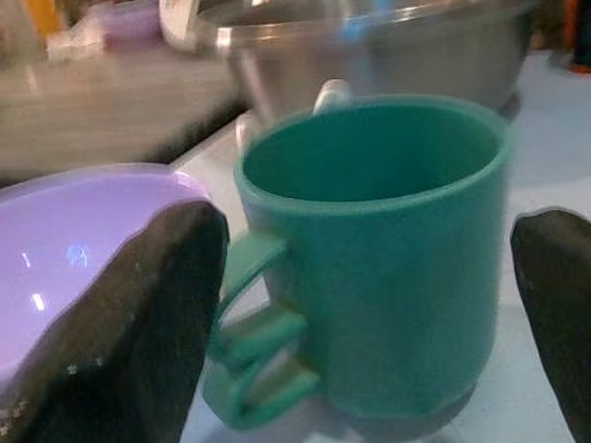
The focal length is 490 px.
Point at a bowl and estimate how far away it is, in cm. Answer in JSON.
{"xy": [427, 21], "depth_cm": 25.9}
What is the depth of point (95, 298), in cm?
6.5
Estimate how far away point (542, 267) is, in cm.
8.8
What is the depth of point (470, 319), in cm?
13.5
